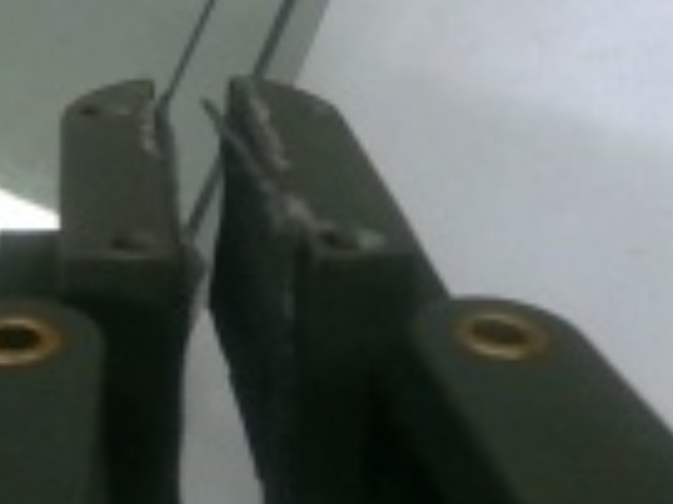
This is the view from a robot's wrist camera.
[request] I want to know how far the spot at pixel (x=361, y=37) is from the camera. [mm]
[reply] 160 mm
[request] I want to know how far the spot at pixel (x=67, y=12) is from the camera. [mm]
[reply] 165 mm
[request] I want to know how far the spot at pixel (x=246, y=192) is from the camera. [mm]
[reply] 95 mm
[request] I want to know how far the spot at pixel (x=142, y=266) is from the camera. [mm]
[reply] 80 mm
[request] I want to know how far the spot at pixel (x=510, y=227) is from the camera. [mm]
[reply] 146 mm
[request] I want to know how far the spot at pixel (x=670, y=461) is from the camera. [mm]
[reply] 68 mm
